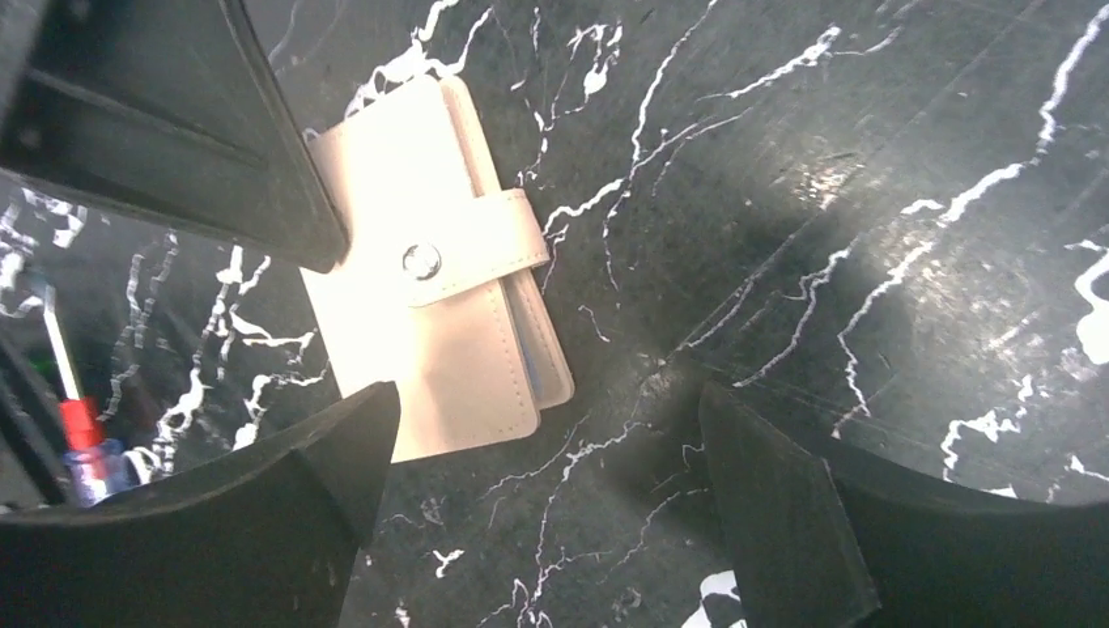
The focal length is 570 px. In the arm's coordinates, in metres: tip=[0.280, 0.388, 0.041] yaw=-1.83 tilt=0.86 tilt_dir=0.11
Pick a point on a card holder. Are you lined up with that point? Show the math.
Card holder: at (429, 308)
Going straight down, the gripper lands at: (551, 375)
Offset right in the image ≈ -0.033 m
Offset up in the image ≈ 0.019 m
Image right, in the arm's axes = (cos(yaw), sin(yaw)) = (cos(-1.83), sin(-1.83)) = (-0.256, -0.967)
Image up, in the arm's axes = (-sin(yaw), cos(yaw)) = (0.967, -0.256)
Move = offset right × image right + offset up × image up = -0.033 × (-0.256, -0.967) + 0.019 × (0.967, -0.256) = (0.027, 0.027) m
New position = tip + move = (0.280, 0.388) + (0.027, 0.027) = (0.307, 0.415) m
Length of the move = √(0.027² + 0.027²) = 0.038 m
Lined up (within 0.02 m)? 0.038 ≥ 0.02, so no
